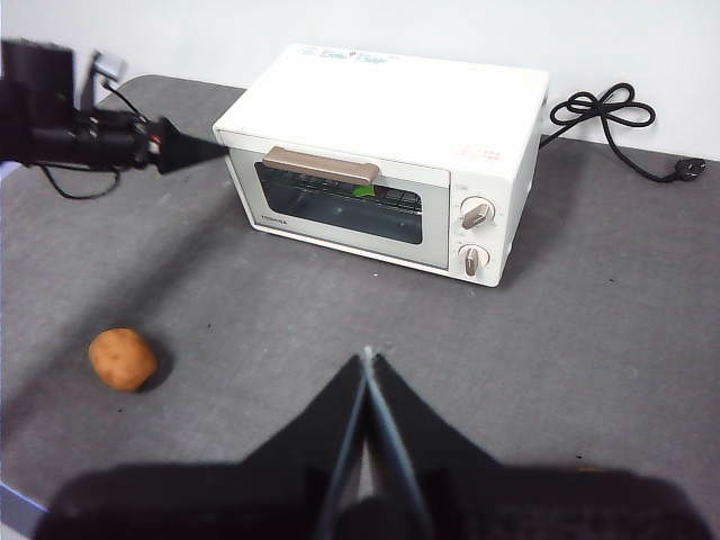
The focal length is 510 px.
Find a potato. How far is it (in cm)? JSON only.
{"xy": [124, 360], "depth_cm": 58.4}
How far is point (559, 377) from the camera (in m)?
0.578
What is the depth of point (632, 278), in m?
0.657
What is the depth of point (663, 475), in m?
0.502
